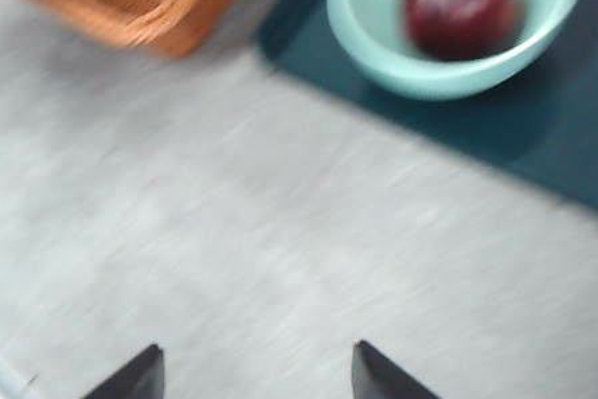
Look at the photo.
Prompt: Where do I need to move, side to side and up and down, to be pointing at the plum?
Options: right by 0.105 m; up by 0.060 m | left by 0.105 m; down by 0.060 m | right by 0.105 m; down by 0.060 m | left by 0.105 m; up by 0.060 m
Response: right by 0.105 m; up by 0.060 m

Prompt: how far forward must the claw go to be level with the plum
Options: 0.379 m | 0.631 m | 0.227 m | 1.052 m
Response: 0.227 m

